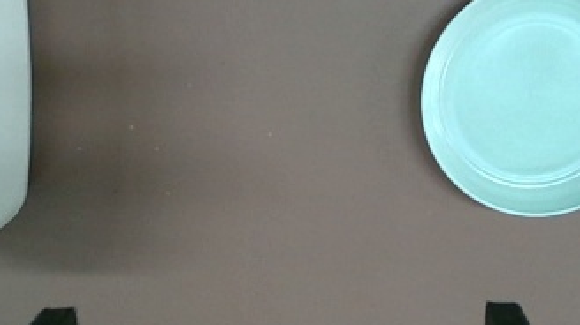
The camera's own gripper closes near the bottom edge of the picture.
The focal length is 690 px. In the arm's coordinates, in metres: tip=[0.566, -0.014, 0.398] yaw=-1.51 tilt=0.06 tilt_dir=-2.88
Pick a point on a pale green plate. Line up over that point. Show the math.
Pale green plate: pixel (545, 76)
Going straight down, the gripper lands at: (310, 63)
Offset right in the image ≈ 0.194 m
Offset up in the image ≈ -0.014 m
Image right, in the arm's axes = (cos(yaw), sin(yaw)) = (cos(-1.51), sin(-1.51)) = (0.061, -0.998)
Image up, in the arm's axes = (-sin(yaw), cos(yaw)) = (0.998, 0.061)
Move = offset right × image right + offset up × image up = 0.194 × (0.061, -0.998) + (-0.014) × (0.998, 0.061) = (-0.002, -0.194) m
Target = tip + move = (0.566, -0.014) + (-0.002, -0.194) = (0.564, -0.208) m
Length of the move = √((-0.002)² + (-0.194)²) = 0.194 m
Lined up before moving (within 0.02 m)? 0.194 ≥ 0.02, so no
